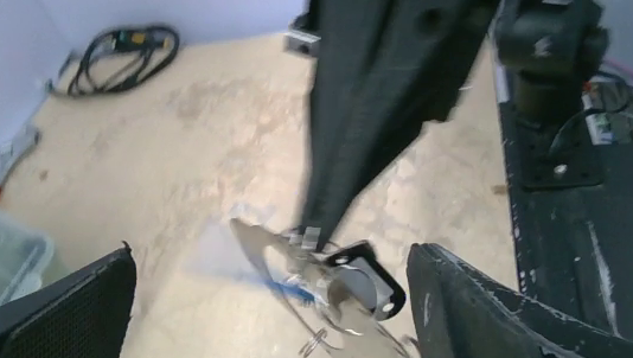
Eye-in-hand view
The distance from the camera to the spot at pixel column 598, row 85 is 54cm.
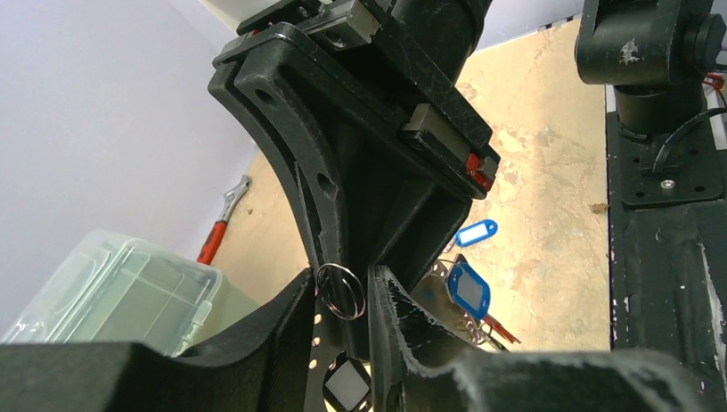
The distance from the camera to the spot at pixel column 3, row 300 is 56cm.
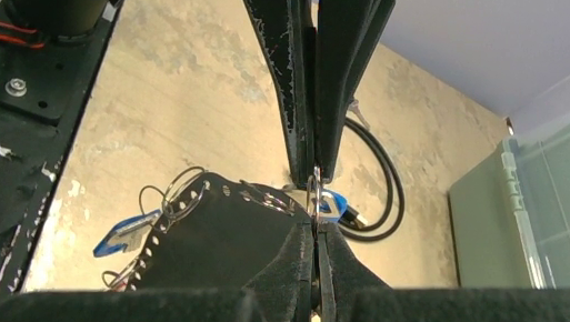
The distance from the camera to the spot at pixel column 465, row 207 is 59cm.
